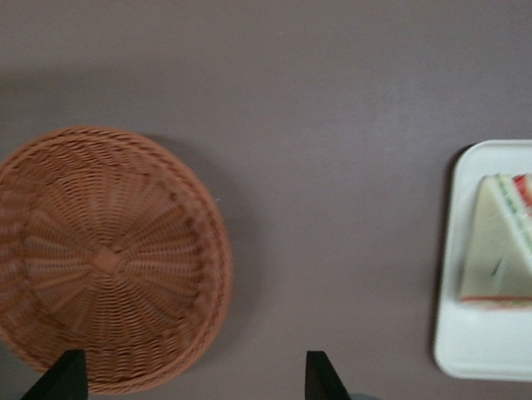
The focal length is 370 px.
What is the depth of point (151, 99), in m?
0.415
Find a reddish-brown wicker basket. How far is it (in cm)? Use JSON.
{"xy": [99, 255], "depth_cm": 43.6}
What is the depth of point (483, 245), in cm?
40.5
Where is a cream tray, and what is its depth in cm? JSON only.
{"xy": [474, 347], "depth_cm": 42.8}
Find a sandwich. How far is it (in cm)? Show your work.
Location: (499, 244)
Opposite edges: (495, 175), (495, 306)
Apparent size = 306 - 175 = 131 px
Physical size ~ 14.1 cm
Depth = focal length * physical size / apparent size = 370 * 14.1 / 131 = 39.8 cm
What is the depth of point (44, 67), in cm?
42.0
